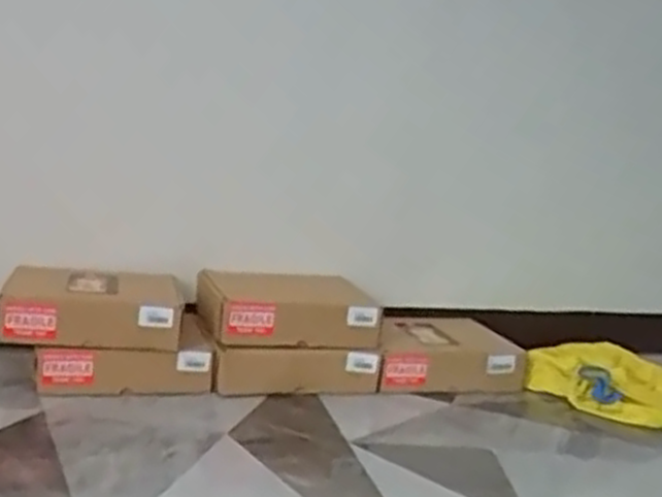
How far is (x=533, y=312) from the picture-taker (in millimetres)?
1820

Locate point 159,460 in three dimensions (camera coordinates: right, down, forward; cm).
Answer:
(-24.7, 30.4, 113.8)

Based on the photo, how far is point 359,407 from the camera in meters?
1.33

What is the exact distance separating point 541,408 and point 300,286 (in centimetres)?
50.7

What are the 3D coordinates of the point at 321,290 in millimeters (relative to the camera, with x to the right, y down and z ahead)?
(-18, 71, 1378)

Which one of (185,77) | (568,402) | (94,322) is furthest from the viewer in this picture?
(568,402)

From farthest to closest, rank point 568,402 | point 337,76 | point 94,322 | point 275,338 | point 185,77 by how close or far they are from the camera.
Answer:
point 568,402 > point 275,338 > point 94,322 > point 185,77 > point 337,76

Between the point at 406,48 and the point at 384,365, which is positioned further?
the point at 384,365

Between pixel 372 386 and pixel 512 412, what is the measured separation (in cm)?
25.9

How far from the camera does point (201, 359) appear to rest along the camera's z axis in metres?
1.25

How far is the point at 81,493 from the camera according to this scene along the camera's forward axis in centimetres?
89.0

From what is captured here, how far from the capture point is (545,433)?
133.7cm

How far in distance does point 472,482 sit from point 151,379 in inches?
19.28

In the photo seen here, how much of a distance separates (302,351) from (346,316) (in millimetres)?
95

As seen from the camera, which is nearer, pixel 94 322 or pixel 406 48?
pixel 406 48

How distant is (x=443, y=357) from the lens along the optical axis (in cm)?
147.4

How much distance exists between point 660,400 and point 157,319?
919mm

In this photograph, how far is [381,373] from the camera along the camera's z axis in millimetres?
1372

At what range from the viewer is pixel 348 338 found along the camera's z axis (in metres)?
1.34

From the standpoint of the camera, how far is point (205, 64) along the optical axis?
802 millimetres

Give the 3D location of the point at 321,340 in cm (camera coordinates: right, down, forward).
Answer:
(-1.8, 15.2, 133.1)

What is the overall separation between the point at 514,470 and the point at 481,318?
2.087 ft

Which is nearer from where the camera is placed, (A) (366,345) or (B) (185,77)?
(B) (185,77)
